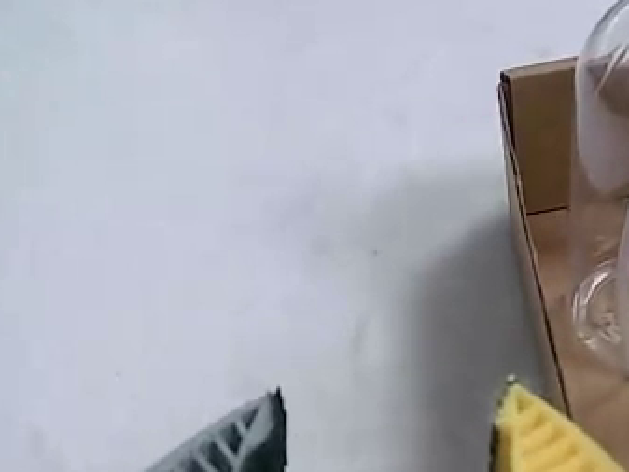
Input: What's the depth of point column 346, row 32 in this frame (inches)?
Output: 16.7 in
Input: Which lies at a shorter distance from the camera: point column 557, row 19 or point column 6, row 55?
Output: Point column 557, row 19
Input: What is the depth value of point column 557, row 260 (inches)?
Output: 12.0 in
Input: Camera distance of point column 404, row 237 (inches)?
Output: 12.9 in
